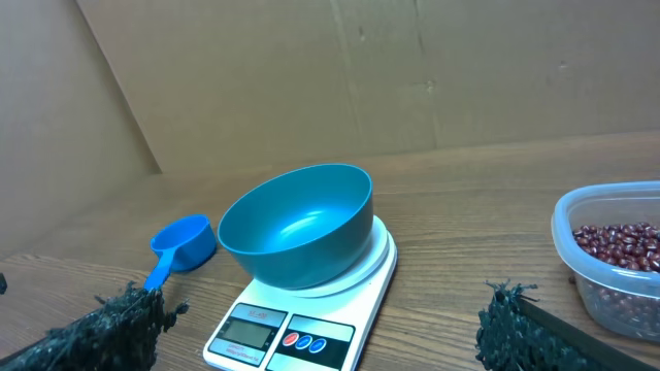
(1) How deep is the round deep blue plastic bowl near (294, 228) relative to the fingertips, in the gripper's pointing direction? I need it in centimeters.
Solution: 29cm
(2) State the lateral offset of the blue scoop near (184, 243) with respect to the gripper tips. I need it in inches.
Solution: 8in to the left
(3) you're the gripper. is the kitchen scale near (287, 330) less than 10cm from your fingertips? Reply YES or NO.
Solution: NO
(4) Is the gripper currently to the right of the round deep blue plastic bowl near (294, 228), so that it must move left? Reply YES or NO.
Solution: YES
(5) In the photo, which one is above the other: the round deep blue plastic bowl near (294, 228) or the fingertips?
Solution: the round deep blue plastic bowl near (294, 228)
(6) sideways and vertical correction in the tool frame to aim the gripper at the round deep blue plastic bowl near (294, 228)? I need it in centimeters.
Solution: 4cm to the left, 15cm down
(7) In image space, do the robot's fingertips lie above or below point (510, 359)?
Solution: above
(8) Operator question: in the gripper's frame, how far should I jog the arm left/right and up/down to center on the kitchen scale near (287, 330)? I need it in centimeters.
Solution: 4cm to the left, 18cm down
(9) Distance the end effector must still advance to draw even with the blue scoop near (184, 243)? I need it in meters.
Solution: 0.31m
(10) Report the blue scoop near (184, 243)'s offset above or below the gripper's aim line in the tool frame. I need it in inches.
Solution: 8in down
